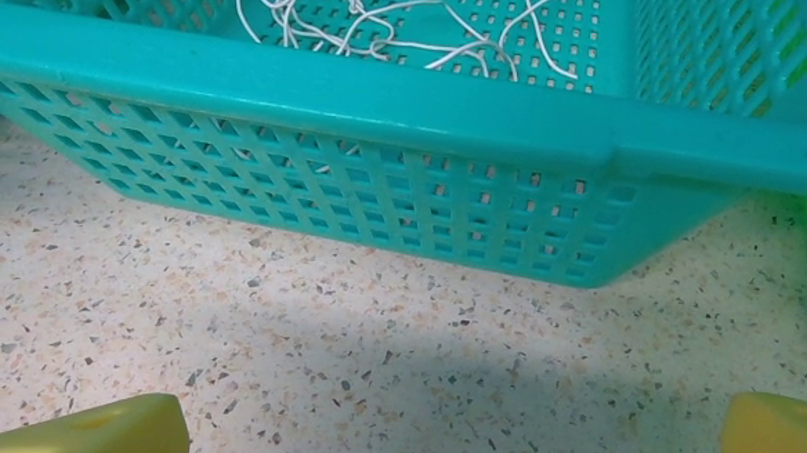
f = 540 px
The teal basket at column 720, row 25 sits 0.175 m from the camera.
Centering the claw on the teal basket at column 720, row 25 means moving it 0.088 m to the right and 0.052 m up.
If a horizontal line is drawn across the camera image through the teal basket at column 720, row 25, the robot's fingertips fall below it.
